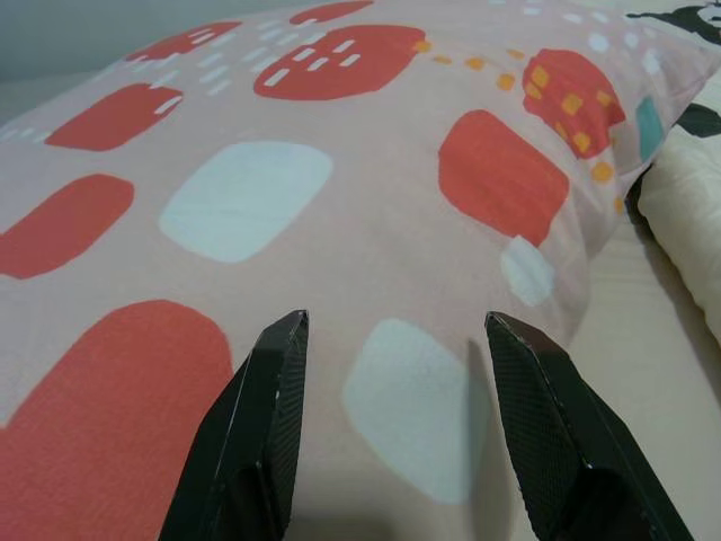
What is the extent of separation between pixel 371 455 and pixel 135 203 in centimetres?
11.6

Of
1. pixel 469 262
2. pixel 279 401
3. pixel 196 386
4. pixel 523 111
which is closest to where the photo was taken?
pixel 279 401

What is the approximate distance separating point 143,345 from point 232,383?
0.165 feet

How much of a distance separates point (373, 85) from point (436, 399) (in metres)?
0.135

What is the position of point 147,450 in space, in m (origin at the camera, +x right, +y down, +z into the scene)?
(-0.048, 0.043, 0.102)

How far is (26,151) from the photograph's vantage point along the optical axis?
19.9 centimetres

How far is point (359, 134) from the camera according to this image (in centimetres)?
17.1

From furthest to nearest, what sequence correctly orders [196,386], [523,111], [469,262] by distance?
[523,111] > [469,262] > [196,386]

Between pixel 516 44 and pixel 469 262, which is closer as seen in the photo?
pixel 469 262

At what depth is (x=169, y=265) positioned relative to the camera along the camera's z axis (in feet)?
0.447

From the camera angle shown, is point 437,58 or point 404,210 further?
point 437,58

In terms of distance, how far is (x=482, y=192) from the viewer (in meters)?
0.167

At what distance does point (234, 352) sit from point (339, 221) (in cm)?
5.2

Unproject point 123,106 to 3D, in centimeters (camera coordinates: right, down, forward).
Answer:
(-11.1, -7.4, 21.2)

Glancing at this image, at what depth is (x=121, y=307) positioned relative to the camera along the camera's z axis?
0.126 meters

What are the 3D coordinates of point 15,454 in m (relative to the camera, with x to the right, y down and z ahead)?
(-0.077, 0.043, 0.101)

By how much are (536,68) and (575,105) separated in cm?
2.6

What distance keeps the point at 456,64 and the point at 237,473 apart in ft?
0.640

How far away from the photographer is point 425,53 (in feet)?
0.690

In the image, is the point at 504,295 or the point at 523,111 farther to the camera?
the point at 523,111

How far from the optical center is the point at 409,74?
0.647 feet

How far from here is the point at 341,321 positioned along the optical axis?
0.125m

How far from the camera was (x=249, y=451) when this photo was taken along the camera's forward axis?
6.9cm
